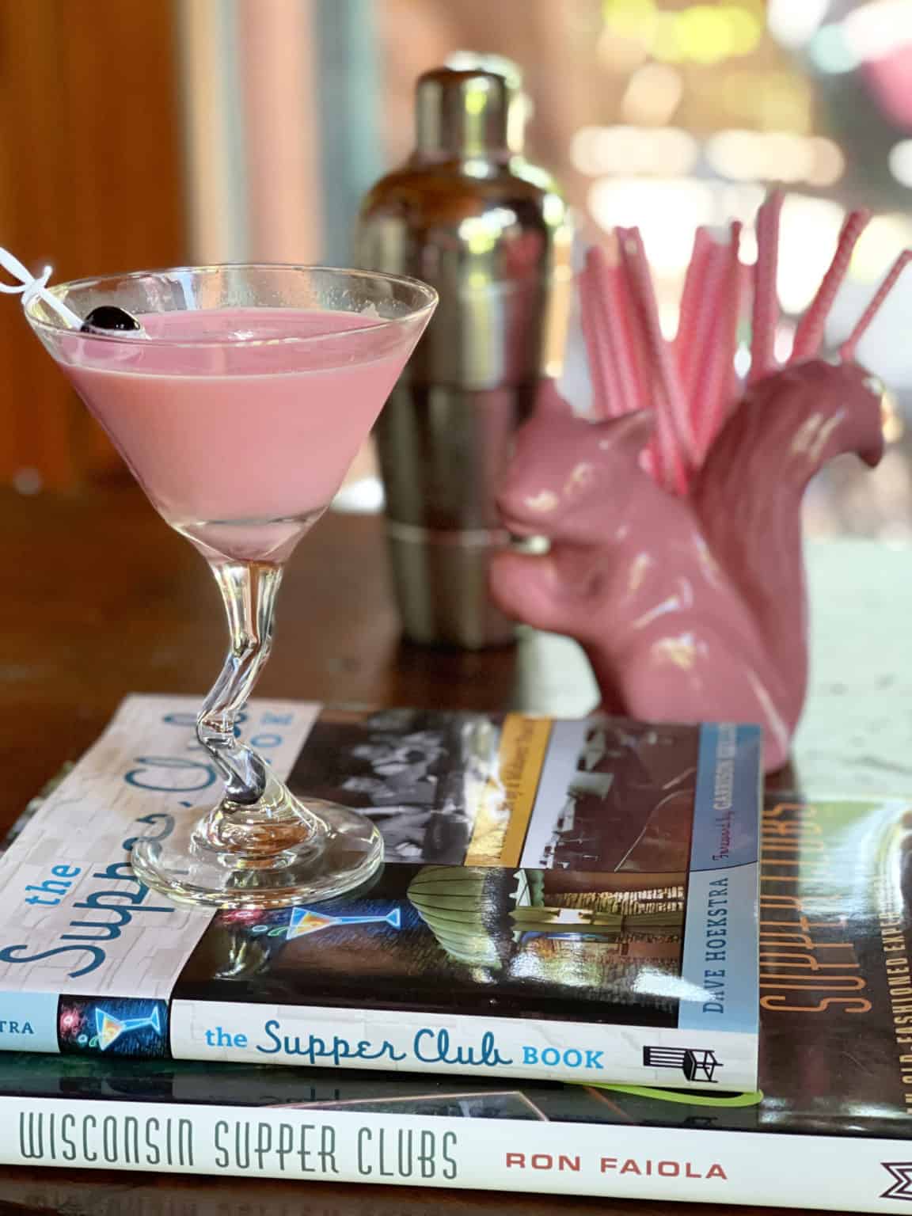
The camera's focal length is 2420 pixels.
viewer distance to the stainless steel cocktail shaker at (463, 345): 36.7 in
distance between the martini glass at (245, 499) and the stainless steel cocktail shaker at (463, 345): 10.2 in
the shaker lid at (463, 115) camera depth: 36.5 in
the spot at pixel (4, 655) camera depth: 37.7 in
the martini glass at (245, 499) camera distance: 27.1 in
nearer to lens (the book spine at (462, 1043) / the pink drinking straw at (659, 367)): the book spine
the spot at pixel (9, 1033) range from camera: 24.7 in
